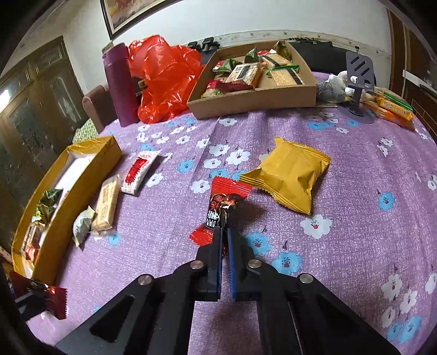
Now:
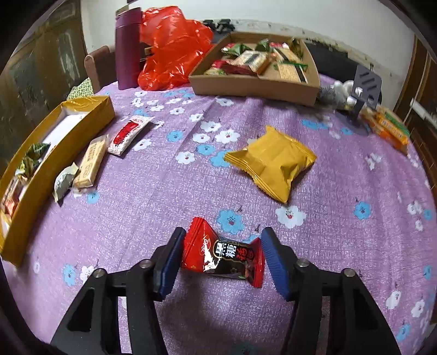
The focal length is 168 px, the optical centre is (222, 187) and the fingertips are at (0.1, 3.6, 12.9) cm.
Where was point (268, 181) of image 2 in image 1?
[288, 195]
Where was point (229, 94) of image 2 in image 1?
[231, 112]
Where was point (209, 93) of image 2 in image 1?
[211, 116]
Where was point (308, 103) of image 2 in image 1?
[309, 104]
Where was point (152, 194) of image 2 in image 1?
[173, 228]
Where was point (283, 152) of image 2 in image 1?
[297, 162]
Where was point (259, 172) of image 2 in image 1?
[278, 188]
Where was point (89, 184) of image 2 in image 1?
[108, 226]
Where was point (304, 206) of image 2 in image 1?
[328, 212]
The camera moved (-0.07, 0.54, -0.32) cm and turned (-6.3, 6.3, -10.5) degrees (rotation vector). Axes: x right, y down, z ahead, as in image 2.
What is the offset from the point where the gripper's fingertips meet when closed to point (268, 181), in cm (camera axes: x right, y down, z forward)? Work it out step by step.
In image 1: (288, 195)
Lens distortion: small
Without the rotation = (288, 195) rotated by (6.3, -6.3, 10.5) degrees = (267, 186)
Parallax in y = 186 - 181 = 5 px, too small to triangulate
Depth ≈ 13.4 cm
Right of the camera = (x - centre x) * depth / focal length = (268 - 222) * 13.4 / 168 = 3.7 cm
Down from the camera = (y - centre y) * depth / focal length = (181 - 187) * 13.4 / 168 = -0.5 cm
Offset = (right, down, depth) - fingertips = (3.7, -0.5, 13.4) - (0.1, 3.6, 12.9) = (3.6, -4.1, 0.5) cm
Would the fingertips close on that exact spot? no
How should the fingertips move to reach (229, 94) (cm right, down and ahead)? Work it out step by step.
In image 1: (231, 112)
Lens distortion: too large to triangulate
Depth ≈ 23.2 cm
Right of the camera ≈ 1.1 cm
Down from the camera ≈ -14.5 cm
Offset = (right, down, depth) - fingertips = (1.1, -14.5, 23.2) - (0.1, 3.6, 12.9) = (1.0, -18.1, 10.3) cm
Would the fingertips close on that exact spot? no
